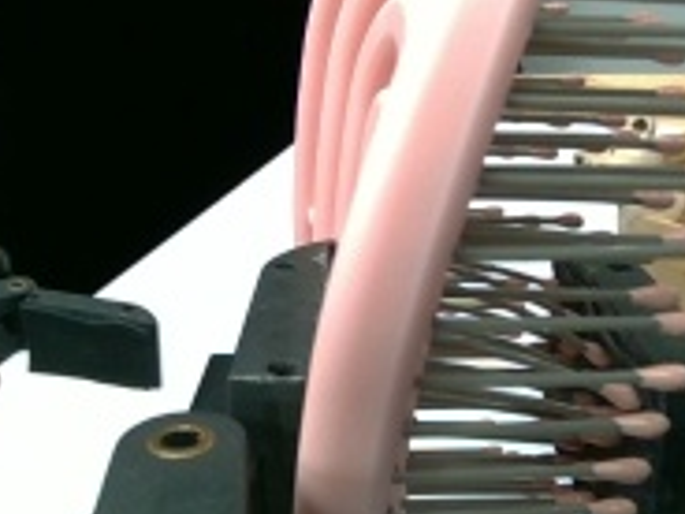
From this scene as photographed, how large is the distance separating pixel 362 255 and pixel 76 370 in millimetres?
196

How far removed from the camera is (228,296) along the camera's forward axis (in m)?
0.514

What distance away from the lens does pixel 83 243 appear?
55.79 inches

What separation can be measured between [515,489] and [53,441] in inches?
16.63

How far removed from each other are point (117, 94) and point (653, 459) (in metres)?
1.423

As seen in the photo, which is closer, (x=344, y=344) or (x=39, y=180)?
(x=344, y=344)

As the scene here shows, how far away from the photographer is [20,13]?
4.091 ft

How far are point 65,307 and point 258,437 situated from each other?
0.167 meters

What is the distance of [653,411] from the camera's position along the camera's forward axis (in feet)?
0.255

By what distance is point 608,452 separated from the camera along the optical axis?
0.081 m

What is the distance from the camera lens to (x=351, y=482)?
67 mm

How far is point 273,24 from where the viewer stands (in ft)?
5.236

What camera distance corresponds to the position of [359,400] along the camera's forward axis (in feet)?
0.211

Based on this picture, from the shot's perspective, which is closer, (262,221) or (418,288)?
(418,288)

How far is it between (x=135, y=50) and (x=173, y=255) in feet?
3.023

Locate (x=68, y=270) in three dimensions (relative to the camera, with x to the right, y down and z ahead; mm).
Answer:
(-467, 23, 1404)

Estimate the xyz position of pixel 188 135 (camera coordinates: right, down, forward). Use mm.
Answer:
(-289, -228, 1542)

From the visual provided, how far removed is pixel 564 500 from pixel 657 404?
1.4cm

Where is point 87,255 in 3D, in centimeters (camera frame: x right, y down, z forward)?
(-44.2, -0.3, 142.7)

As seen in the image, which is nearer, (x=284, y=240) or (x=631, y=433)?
(x=631, y=433)

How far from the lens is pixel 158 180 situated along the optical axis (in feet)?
4.967

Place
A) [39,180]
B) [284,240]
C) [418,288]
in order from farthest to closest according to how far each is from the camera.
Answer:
[39,180] > [284,240] > [418,288]

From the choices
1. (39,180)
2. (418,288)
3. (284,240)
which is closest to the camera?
(418,288)
